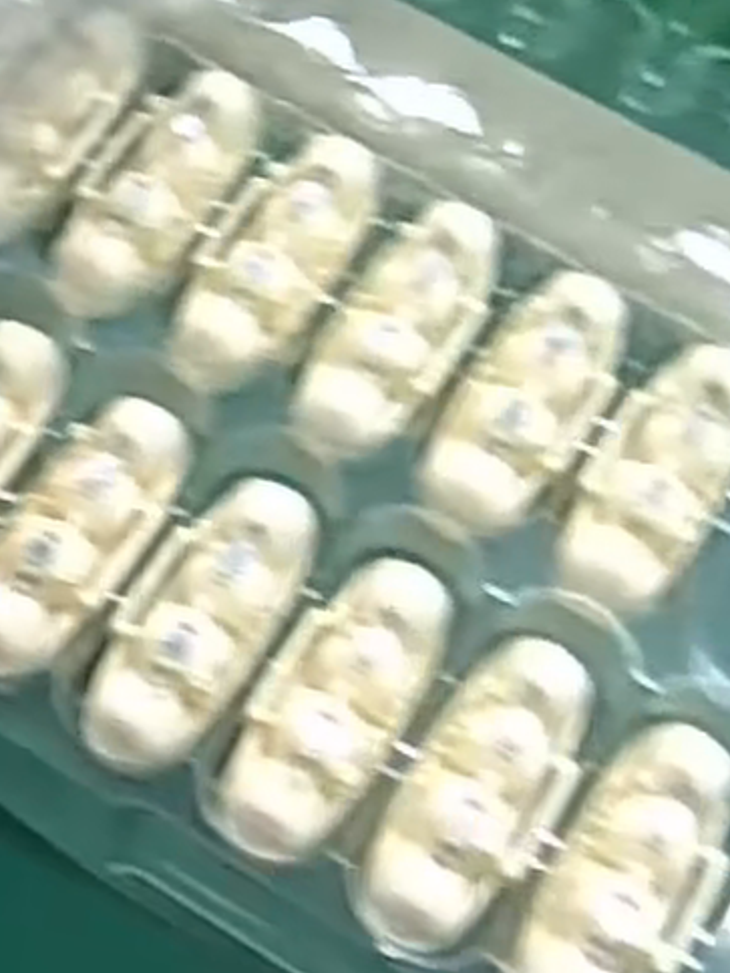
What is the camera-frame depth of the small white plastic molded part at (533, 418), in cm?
33.2
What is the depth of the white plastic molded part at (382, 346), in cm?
33.8
